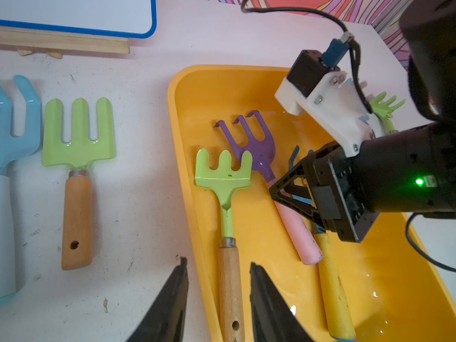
If the wooden handle at (77, 255) and the yellow handle at (337, 310) exchange spots in this image, where does the yellow handle at (337, 310) sit relative to the wooden handle at (77, 255), right or left?
left
If the yellow handle at (337, 310) were turned to face away from the wooden handle at (77, 255), which way would it face in the image, left or right?
right
